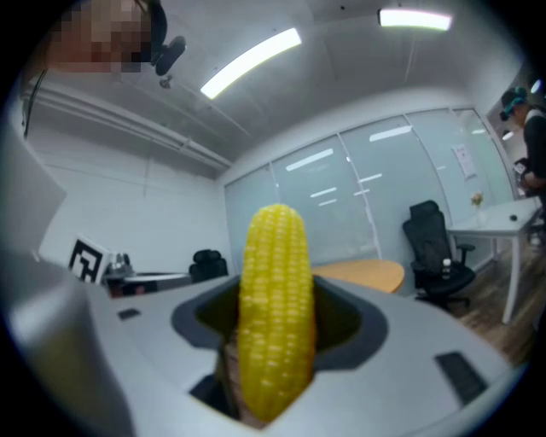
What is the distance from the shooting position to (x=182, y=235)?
166.7 cm

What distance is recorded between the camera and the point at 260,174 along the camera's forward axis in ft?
6.714

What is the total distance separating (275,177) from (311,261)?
1.312m

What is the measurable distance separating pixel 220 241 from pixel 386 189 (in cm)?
258.8

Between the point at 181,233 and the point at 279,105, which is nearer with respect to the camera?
the point at 181,233

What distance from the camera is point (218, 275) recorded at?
5.874 feet

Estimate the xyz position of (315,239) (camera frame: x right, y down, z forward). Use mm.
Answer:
(505, 294, 1546)

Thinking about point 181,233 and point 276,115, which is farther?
point 276,115

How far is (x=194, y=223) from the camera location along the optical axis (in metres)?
1.897

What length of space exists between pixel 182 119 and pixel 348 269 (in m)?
3.444

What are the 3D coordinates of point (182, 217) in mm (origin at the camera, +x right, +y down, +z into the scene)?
(-1438, 22, 1769)

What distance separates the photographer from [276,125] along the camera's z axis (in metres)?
2.005

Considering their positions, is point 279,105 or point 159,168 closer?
point 159,168

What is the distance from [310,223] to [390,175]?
1.142m

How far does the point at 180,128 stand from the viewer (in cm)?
193.7

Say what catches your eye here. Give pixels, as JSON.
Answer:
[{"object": "corn cob", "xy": [275, 309]}]

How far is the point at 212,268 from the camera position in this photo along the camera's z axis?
1.743 meters

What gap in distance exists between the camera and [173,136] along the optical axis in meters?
1.343
